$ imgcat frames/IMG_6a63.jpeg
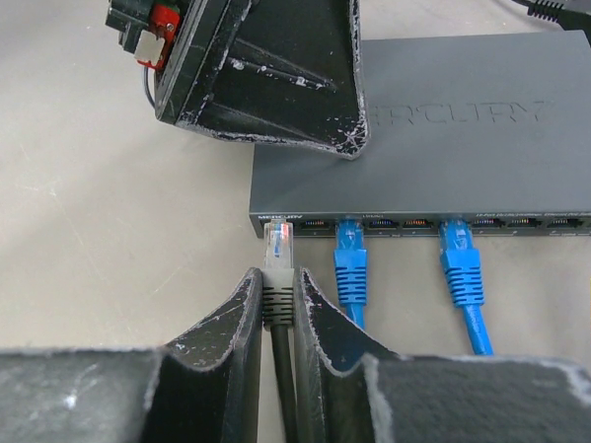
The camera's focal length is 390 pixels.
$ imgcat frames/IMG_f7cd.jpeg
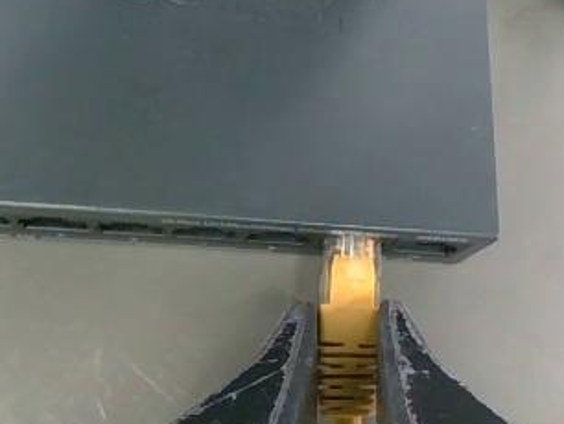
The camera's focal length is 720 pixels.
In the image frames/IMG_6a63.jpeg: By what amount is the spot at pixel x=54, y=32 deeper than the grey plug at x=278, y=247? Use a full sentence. The offset in depth of the spot at pixel x=54, y=32 relative to the grey plug at x=278, y=247 is 112 millimetres.
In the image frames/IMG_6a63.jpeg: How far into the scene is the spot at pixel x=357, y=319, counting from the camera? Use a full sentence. Along the camera's viewing axis, the spot at pixel x=357, y=319 is 151 millimetres out.
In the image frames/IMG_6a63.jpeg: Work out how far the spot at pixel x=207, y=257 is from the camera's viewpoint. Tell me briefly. The spot at pixel x=207, y=257 sits 179 millimetres from the camera.
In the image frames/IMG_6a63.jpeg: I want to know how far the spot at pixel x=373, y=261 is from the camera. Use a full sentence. The distance from the camera to the spot at pixel x=373, y=261 is 173 millimetres.
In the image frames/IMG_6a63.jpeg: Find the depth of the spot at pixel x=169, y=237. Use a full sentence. Measured from the camera, the spot at pixel x=169, y=237 is 185 millimetres away.
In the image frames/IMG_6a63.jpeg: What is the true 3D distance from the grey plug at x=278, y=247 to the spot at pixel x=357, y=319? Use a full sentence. The actual distance between the grey plug at x=278, y=247 and the spot at pixel x=357, y=319 is close to 42 millimetres.
